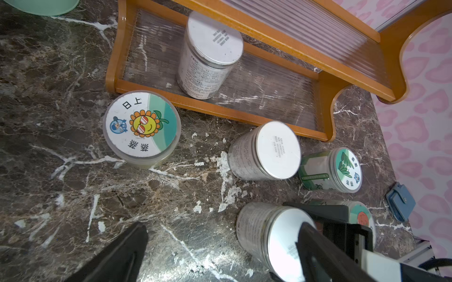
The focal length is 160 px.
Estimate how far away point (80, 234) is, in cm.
20.5
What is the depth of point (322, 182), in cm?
32.4
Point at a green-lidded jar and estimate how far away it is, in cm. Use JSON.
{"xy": [330, 169], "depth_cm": 30.5}
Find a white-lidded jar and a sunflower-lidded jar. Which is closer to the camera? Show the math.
White-lidded jar: at (212, 48), depth: about 20.7 cm
Sunflower-lidded jar: at (142, 119), depth: about 18.4 cm
Comparison: 18.4 < 20.7
Answer: sunflower-lidded jar
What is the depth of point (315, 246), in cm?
8.0
